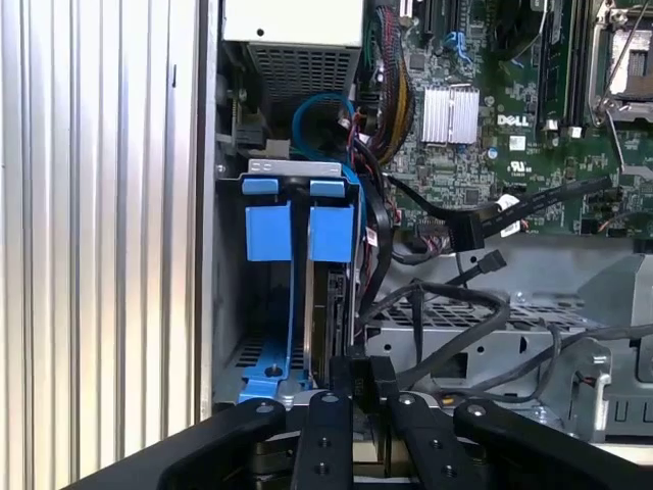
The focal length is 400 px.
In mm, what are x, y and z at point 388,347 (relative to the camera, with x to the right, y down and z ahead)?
(39, 63, 259)

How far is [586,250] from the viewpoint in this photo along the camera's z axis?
0.35 m

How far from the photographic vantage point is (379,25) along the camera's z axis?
0.813 ft

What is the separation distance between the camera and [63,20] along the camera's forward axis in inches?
12.93

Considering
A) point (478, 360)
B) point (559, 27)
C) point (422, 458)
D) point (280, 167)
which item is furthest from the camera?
point (559, 27)

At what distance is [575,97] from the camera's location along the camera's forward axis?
1.030ft

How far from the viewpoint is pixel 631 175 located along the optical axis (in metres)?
0.33

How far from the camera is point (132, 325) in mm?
347

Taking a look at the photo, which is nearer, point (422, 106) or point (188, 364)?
point (422, 106)

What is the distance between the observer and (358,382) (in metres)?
0.15

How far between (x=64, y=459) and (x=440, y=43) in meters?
0.48

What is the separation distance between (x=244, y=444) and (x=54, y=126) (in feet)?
1.13

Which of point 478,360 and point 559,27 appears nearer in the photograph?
point 478,360

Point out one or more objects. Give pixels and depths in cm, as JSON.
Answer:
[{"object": "disk", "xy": [270, 234], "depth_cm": 19.2}, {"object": "black plug", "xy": [366, 375], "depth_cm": 15.3}]

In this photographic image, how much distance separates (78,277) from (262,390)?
0.23m

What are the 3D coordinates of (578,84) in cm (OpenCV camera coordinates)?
(19.7, -12.9, 31.3)

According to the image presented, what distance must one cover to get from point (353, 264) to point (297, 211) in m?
0.04

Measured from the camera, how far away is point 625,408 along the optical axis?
0.863 ft
